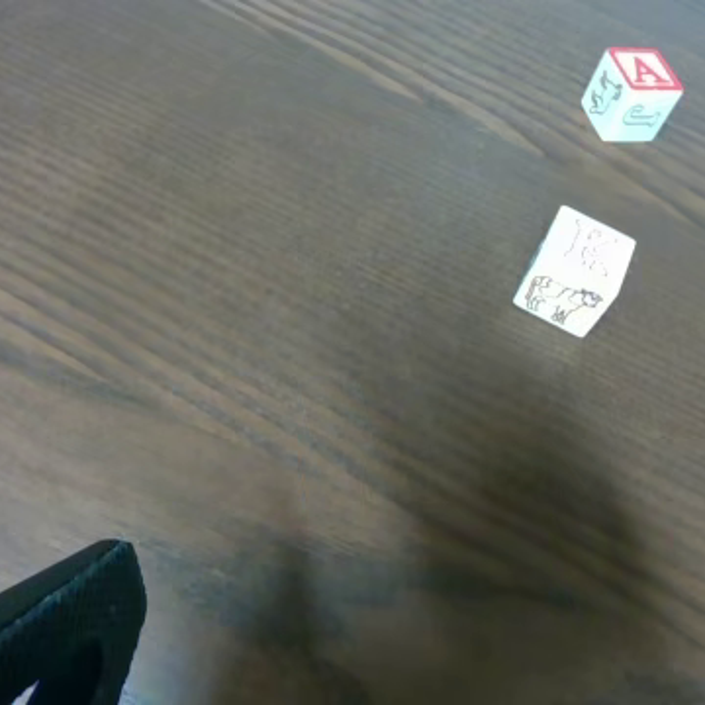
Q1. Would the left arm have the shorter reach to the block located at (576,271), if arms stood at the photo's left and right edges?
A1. No.

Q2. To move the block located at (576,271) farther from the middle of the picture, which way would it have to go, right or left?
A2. Right.

